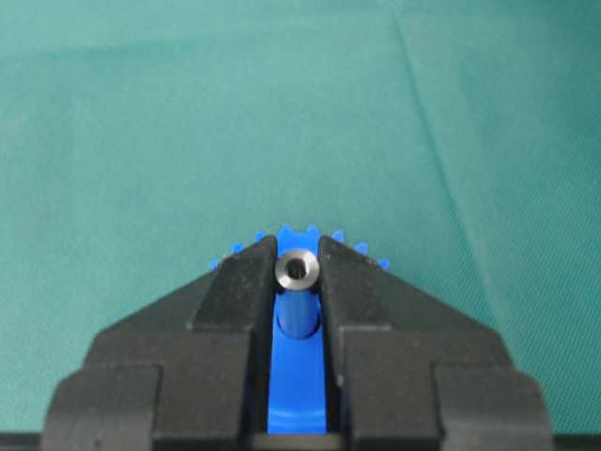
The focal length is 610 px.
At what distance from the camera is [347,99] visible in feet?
0.93

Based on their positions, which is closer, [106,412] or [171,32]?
[106,412]

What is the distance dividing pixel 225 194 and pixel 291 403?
0.363 ft

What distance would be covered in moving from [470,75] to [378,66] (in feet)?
0.14

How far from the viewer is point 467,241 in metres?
0.25

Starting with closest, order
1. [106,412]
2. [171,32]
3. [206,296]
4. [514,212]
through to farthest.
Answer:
[106,412] < [206,296] < [514,212] < [171,32]

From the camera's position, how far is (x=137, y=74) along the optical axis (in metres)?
0.29

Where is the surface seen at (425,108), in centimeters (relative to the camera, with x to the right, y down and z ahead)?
(5.9, -5.8, 28.1)

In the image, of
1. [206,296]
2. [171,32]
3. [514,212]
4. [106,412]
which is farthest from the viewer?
[171,32]

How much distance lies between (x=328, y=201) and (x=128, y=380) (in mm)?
185

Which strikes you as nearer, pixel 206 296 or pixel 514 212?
pixel 206 296

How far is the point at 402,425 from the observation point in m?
0.08

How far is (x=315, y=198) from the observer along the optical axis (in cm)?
26.0

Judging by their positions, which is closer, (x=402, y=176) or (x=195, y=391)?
(x=195, y=391)

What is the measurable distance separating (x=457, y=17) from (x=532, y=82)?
5.2cm

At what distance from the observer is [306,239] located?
203mm

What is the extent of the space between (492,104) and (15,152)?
0.22 meters

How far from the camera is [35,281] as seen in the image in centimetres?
24.4

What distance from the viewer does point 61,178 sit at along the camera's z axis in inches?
10.45

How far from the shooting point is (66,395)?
8.0 centimetres

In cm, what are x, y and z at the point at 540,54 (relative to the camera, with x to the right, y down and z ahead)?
(11.8, -8.7, 29.5)

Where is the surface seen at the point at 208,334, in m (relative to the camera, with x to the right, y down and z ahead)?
(-0.014, 0.015, 0.094)

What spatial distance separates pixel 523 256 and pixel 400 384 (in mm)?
182
